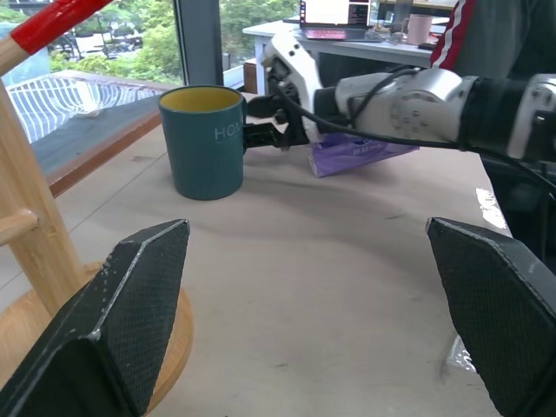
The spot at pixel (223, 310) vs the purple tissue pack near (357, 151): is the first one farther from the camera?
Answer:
no
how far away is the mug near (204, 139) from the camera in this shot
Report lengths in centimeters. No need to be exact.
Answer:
30 cm
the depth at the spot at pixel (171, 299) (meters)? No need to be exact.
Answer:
0.08 m
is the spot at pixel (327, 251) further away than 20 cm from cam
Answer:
yes
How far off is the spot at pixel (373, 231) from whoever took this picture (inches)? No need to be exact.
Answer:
12 in
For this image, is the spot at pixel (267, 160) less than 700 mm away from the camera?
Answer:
yes
